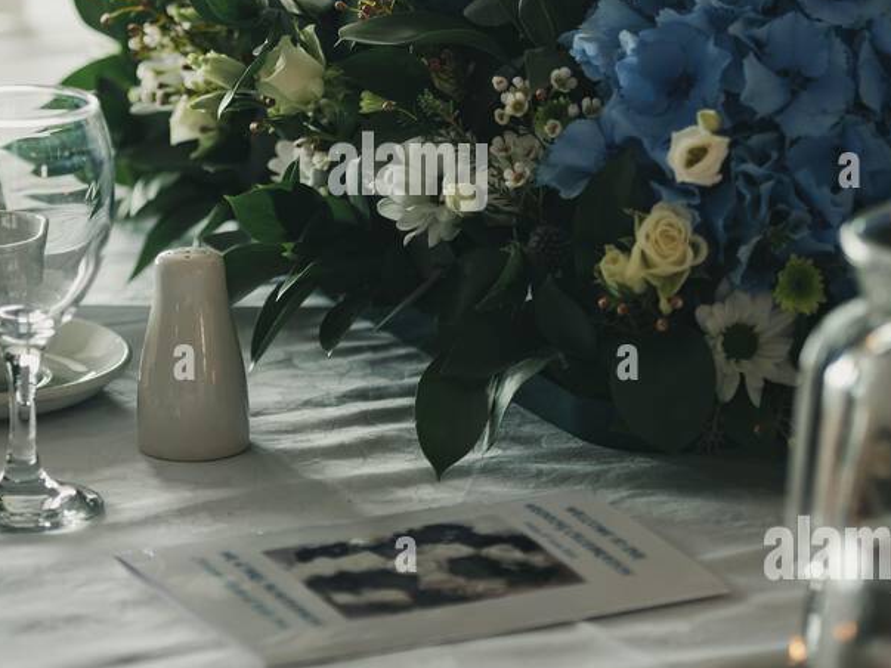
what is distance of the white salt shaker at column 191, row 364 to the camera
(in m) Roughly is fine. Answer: 1.3 m
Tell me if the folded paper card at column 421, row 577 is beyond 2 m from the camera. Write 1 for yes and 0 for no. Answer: 0
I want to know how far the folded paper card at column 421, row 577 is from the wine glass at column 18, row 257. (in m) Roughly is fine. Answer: 0.2 m
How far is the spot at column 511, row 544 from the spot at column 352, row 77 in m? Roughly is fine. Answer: 0.2 m
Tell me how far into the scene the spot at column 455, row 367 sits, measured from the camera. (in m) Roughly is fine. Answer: 1.3 m
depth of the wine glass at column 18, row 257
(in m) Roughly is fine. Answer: 1.3 m
